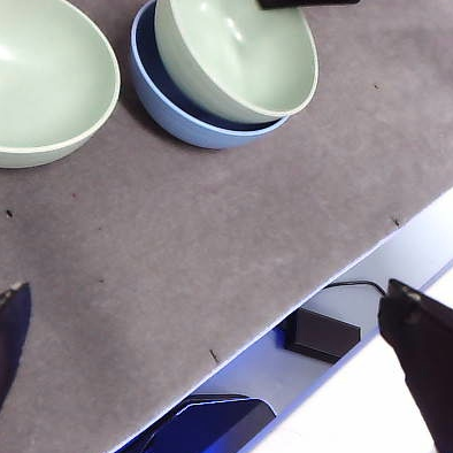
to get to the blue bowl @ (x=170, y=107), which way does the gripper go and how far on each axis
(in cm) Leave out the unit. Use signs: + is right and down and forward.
[-2.7, -0.1, 25.2]
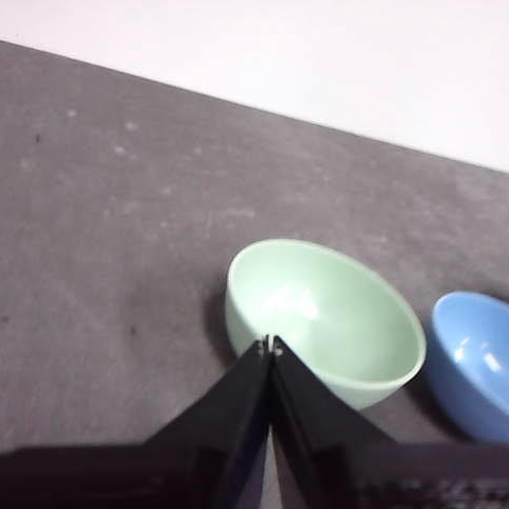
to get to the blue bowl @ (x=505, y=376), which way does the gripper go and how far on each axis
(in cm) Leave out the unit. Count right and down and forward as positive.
[19.5, 16.4, 23.6]
